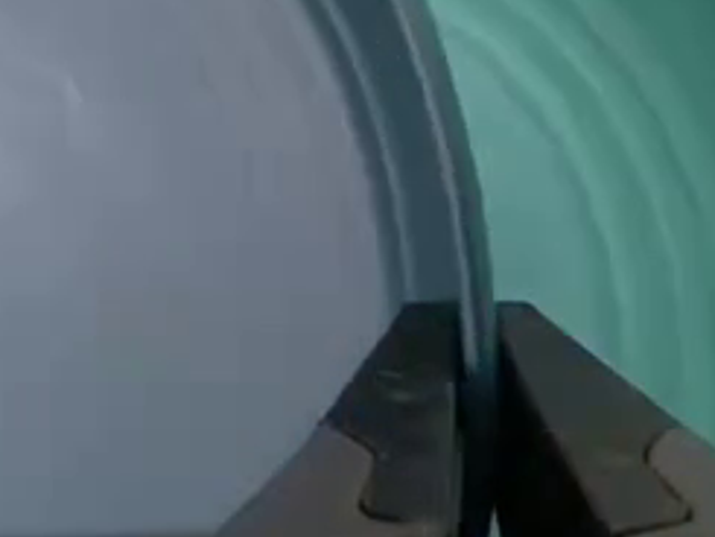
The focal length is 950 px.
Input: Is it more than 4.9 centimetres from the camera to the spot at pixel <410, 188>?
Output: yep
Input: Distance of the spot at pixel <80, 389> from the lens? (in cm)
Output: 13.4 centimetres
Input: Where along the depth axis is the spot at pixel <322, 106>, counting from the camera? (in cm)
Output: 11.4 centimetres
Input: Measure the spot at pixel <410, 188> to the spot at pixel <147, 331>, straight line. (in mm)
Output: 43 millimetres
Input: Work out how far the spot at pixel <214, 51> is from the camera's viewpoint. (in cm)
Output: 12.0 centimetres
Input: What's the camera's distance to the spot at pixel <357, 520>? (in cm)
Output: 6.2 centimetres
